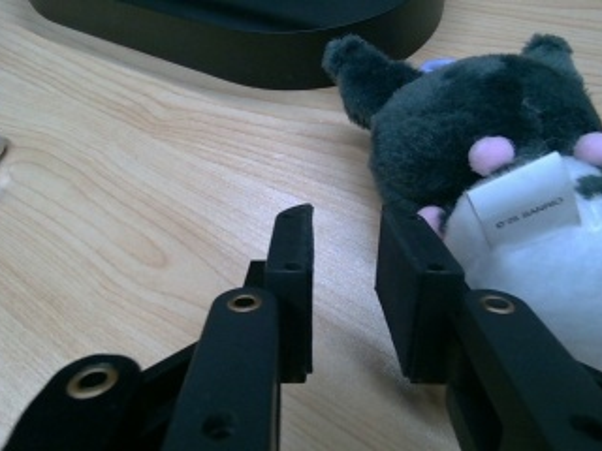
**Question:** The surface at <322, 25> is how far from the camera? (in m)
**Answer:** 0.223

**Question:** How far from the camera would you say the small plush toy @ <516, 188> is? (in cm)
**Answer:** 7.6

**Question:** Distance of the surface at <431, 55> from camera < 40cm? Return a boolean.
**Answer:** True

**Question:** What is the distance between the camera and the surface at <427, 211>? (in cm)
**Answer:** 11.4

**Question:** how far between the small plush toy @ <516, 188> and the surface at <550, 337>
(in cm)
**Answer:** 2.9

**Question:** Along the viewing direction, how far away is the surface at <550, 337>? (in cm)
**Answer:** 6.1

